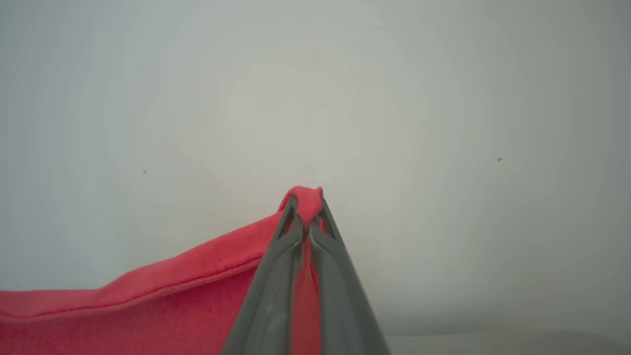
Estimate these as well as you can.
* **measured depth of the spot at pixel x=554, y=174:** 0.328 m
* **depth at the spot at pixel x=79, y=210:** 0.496 m
* **more distant of the spot at pixel x=206, y=226 / the spot at pixel x=207, y=127:** the spot at pixel x=206, y=226
* **the spot at pixel x=510, y=190 distance to camera:** 0.346 m
